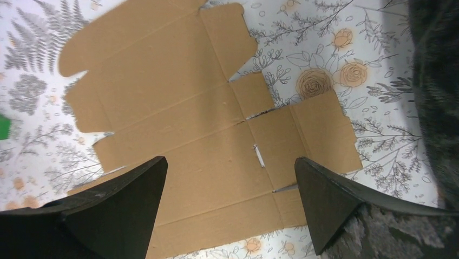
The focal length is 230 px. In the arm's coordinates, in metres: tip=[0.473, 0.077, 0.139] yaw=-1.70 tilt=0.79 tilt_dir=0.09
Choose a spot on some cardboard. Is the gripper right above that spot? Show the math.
Cardboard: at (178, 107)
Where the gripper would land: (255, 135)
Gap right in the image ≈ -0.096 m
Gap up in the image ≈ 0.033 m
Image right, in the arm's axes = (cos(yaw), sin(yaw)) = (cos(-1.70), sin(-1.70)) = (-0.129, -0.992)
Image up, in the arm's axes = (-sin(yaw), cos(yaw)) = (0.992, -0.129)
Move = gap right · image right + gap up · image up = -0.096 · (-0.129, -0.992) + 0.033 · (0.992, -0.129) = (0.045, 0.091) m
New position = tip + move = (0.473, 0.077) + (0.045, 0.091) = (0.518, 0.168) m
Length of the move = √(0.045² + 0.091²) = 0.102 m
Lined up (within 0.02 m)? 0.102 ≥ 0.02, so no
